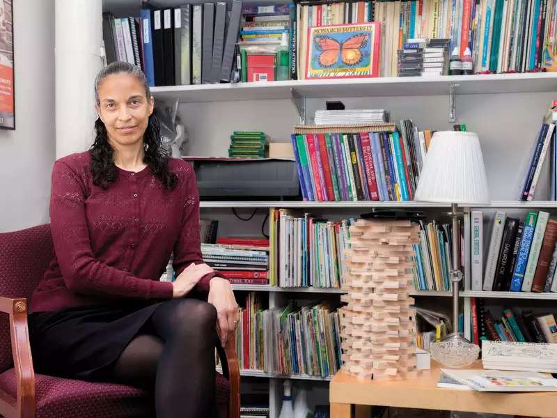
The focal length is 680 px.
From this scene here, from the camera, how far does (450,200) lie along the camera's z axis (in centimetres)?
200

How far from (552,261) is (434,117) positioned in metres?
0.74

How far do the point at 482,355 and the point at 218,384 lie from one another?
0.76 metres

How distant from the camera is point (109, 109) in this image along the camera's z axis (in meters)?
1.87

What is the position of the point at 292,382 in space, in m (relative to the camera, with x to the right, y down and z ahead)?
(0.06, 0.72, 2.81)

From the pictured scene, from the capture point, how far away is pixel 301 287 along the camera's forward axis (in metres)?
2.57

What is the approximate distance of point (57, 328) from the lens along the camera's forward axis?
1.72 meters

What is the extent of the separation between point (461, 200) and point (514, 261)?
0.56m

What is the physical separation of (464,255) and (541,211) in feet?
1.09

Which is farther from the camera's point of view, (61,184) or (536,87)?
(536,87)

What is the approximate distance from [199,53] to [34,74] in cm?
64

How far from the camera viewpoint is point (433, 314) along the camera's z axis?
2.55m

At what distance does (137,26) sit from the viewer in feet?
9.02

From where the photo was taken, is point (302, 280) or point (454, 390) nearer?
point (454, 390)

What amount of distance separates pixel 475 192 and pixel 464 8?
0.87 meters

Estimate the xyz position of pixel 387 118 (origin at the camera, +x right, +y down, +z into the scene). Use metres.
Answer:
(0.42, -0.35, 2.62)

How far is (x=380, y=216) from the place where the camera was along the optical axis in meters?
1.87

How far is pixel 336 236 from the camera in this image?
100.0 inches

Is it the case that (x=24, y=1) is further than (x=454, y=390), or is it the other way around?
(x=24, y=1)

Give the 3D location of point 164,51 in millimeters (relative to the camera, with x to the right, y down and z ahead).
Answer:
(-459, -636, 2721)

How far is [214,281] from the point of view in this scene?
179 centimetres
